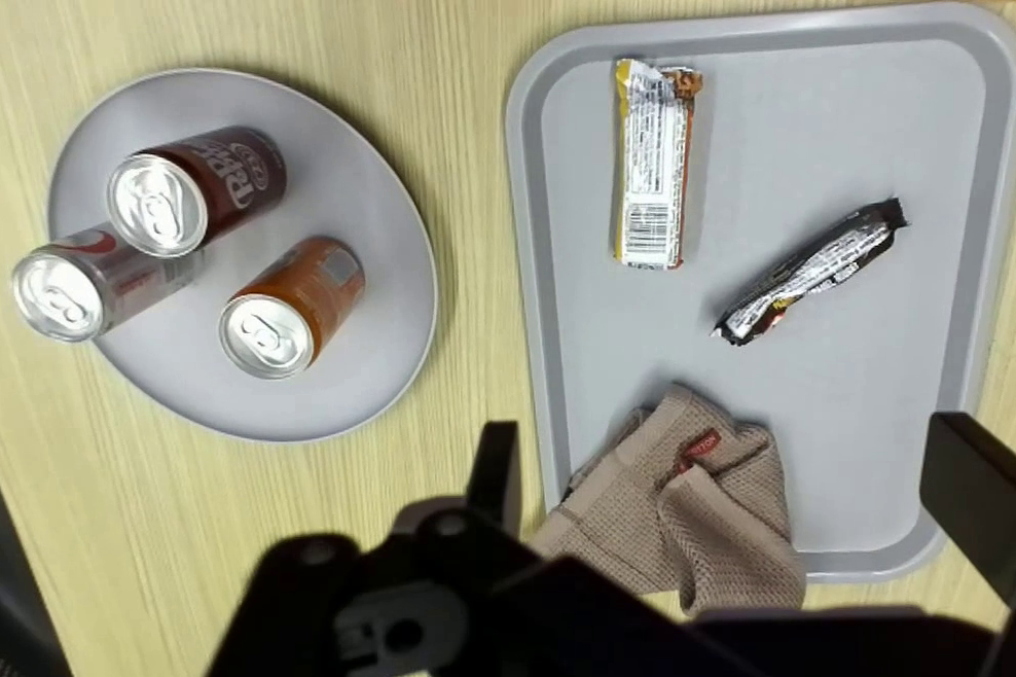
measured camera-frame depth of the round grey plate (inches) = 21.1
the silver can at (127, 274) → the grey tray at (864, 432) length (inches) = 19.5
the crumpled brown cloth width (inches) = 6.4
